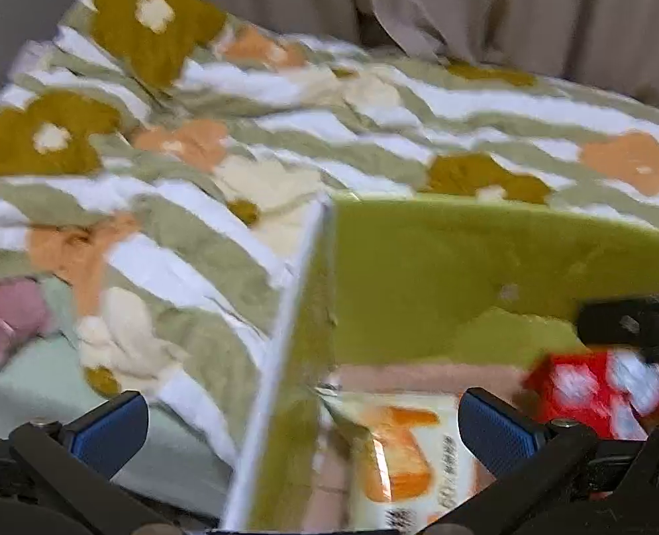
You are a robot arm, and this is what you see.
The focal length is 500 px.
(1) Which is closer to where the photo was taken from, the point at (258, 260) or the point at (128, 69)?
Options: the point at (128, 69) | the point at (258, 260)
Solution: the point at (258, 260)
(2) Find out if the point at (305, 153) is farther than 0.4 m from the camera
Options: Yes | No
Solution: Yes
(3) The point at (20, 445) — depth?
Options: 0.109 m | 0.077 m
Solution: 0.077 m
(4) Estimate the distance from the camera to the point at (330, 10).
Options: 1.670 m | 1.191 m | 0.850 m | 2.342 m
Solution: 1.191 m
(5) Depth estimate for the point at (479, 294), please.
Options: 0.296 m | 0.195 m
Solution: 0.296 m
